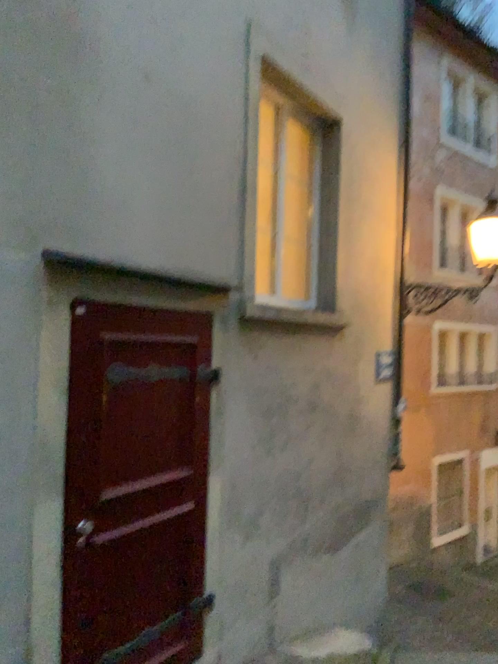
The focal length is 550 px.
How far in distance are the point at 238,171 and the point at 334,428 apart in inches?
86.0

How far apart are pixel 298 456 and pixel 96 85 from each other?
2805 millimetres

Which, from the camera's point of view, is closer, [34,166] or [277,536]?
[34,166]

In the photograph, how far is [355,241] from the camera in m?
4.70

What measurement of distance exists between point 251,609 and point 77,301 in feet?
7.61

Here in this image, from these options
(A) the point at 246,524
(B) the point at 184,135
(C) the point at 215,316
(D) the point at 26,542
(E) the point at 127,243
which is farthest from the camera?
(A) the point at 246,524

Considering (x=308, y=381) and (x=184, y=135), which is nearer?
(x=184, y=135)

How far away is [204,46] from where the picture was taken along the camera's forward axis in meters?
3.24

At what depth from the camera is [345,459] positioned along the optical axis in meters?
4.59

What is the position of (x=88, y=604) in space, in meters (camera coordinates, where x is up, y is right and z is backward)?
(-1.26, -0.72, -2.49)

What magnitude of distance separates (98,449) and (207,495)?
97 centimetres

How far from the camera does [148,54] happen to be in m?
2.78

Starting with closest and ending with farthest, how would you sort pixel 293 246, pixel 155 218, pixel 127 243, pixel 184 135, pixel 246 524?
pixel 127 243 < pixel 155 218 < pixel 184 135 < pixel 246 524 < pixel 293 246

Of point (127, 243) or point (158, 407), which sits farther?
point (158, 407)

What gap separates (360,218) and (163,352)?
2527mm

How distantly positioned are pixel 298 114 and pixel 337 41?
614 millimetres

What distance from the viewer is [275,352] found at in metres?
3.89

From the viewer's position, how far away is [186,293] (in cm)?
300

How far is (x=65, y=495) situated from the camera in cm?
237

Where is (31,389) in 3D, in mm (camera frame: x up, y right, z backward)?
(-260, -878, -2234)

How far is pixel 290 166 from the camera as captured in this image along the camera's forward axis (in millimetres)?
4531

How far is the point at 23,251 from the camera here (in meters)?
2.21

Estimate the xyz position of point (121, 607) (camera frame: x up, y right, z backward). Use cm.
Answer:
(-136, -61, -266)
